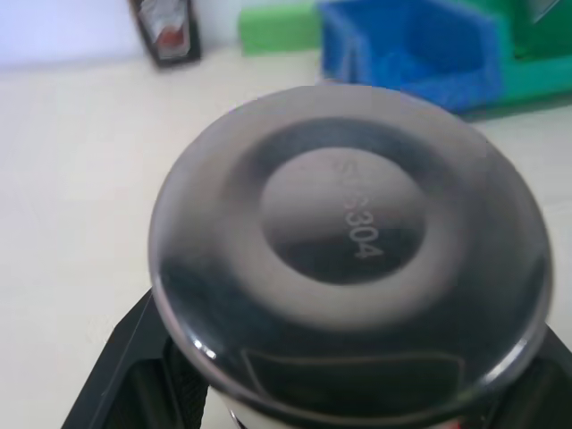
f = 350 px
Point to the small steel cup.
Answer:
x=349, y=241
